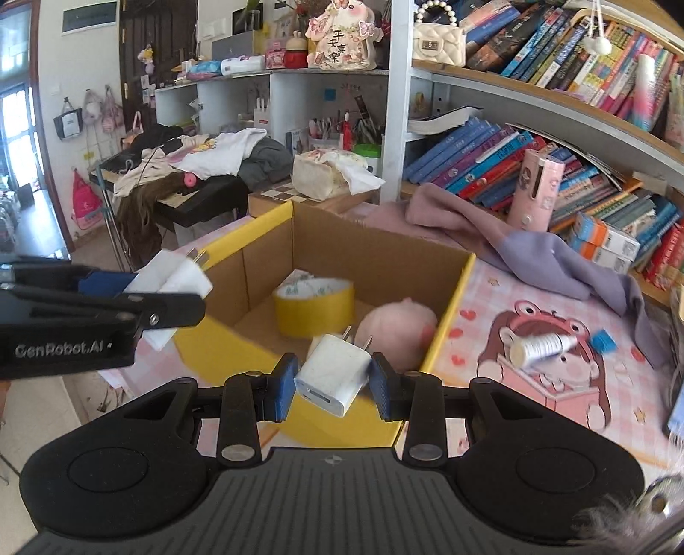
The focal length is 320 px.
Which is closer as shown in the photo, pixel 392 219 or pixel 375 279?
pixel 375 279

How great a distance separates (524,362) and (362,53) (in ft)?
2.069

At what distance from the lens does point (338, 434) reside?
0.209 m

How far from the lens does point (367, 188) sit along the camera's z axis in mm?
528

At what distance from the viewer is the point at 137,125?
1.750 m

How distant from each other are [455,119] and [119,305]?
64.1 cm

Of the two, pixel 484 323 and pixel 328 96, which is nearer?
pixel 484 323

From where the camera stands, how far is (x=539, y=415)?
62mm

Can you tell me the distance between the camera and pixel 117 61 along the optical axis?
60.95 inches

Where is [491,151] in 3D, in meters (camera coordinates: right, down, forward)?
(0.328, -0.275, 0.557)

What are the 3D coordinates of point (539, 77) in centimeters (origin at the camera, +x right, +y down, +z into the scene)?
(39.9, -40.0, 41.6)

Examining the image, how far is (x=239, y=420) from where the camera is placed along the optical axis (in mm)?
69

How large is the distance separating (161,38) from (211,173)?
1.463 meters

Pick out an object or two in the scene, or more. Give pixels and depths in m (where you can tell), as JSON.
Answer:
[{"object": "small charger", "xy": [334, 376], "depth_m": 0.124}, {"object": "yellow box", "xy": [445, 307]}]

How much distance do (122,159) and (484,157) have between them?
1.265m

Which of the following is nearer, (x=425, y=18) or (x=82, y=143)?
(x=425, y=18)

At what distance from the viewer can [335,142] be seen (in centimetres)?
84.2

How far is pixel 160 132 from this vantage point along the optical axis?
833 millimetres
